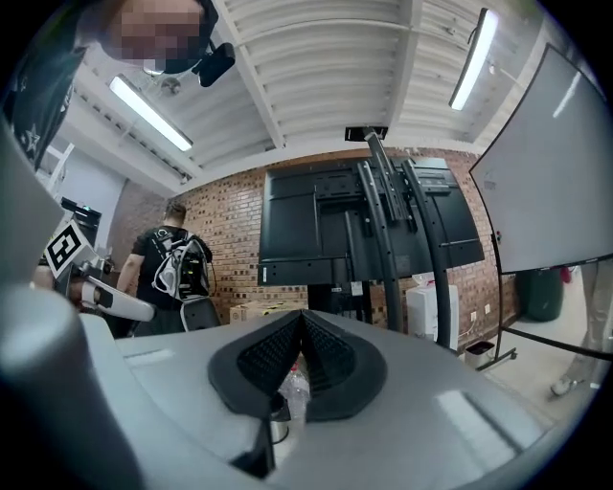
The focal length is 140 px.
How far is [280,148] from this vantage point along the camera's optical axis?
5.698 ft

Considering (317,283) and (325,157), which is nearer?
(317,283)

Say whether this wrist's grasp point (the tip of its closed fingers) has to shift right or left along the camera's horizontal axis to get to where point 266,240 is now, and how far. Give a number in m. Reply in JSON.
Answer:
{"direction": "left", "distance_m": 0.168}

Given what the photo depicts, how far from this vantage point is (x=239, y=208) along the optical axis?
1569mm

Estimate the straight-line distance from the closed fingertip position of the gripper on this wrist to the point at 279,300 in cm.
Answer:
124.5

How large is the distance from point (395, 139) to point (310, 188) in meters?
1.84

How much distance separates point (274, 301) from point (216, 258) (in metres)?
0.83

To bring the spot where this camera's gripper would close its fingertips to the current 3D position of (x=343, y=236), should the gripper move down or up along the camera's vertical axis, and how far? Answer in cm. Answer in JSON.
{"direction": "up", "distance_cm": 7.4}

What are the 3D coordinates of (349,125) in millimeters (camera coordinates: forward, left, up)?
(1594, -595, 1562)

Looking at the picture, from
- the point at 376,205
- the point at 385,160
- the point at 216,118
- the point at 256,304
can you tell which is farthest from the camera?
the point at 216,118

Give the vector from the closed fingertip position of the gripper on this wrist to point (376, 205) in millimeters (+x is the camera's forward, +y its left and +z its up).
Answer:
(370, -264, 184)

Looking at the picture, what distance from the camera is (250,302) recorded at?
1166 mm

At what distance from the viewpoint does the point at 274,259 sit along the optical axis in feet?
2.02

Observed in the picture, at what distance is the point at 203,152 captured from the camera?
1.73 metres

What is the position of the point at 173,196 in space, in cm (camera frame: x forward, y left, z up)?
(196.2, 229.9, 79.3)

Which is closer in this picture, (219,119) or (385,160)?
(385,160)

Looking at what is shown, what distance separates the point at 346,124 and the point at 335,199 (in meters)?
1.77

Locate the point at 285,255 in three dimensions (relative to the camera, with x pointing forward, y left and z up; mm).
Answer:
(610, 81, -57)

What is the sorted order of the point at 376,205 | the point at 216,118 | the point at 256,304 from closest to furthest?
the point at 376,205
the point at 256,304
the point at 216,118

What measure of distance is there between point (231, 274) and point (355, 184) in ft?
4.62

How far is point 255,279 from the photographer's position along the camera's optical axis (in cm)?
132.5

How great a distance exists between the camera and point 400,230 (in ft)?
1.72

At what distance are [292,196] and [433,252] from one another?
2.104 ft

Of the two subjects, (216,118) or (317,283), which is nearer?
(317,283)

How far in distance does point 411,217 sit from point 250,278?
135.5cm

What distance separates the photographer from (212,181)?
71.36 inches

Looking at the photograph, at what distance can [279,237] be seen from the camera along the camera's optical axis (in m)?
0.64
